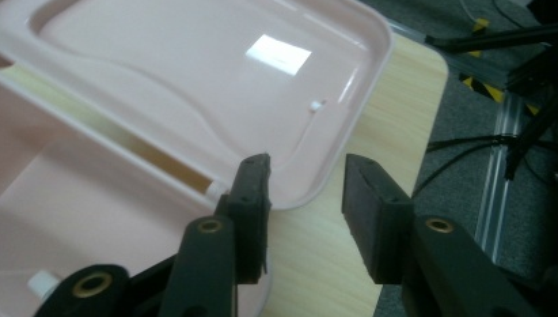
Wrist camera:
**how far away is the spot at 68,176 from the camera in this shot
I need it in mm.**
About 255 mm.

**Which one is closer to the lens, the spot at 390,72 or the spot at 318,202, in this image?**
The spot at 318,202.

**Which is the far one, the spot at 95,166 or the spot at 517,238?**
The spot at 517,238.

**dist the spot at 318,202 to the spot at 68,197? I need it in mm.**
About 217 mm.

